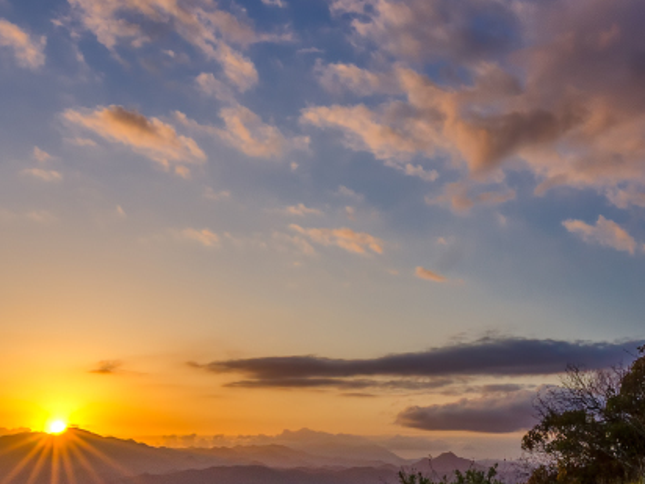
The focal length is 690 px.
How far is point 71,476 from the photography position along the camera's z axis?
5277 centimetres

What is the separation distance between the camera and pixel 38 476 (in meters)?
50.6

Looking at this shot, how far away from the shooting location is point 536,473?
20484mm

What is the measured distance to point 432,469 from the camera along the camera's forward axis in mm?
12428

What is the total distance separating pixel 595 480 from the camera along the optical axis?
18.6m
